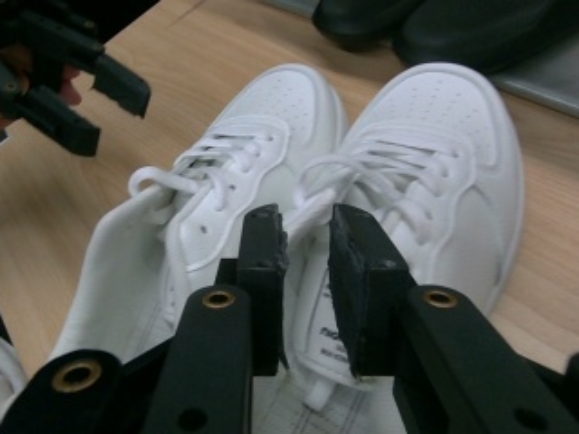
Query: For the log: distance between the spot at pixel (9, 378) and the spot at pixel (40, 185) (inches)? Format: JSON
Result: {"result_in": 7.4}
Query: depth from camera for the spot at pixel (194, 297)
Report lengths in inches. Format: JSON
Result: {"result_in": 2.8}
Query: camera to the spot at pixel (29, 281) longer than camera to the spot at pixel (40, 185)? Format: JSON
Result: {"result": false}
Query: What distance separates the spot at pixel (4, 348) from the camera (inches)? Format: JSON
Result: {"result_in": 11.1}
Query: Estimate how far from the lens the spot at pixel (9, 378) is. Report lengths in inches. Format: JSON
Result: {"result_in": 10.4}
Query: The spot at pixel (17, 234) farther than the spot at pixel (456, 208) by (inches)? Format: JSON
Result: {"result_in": 7.2}
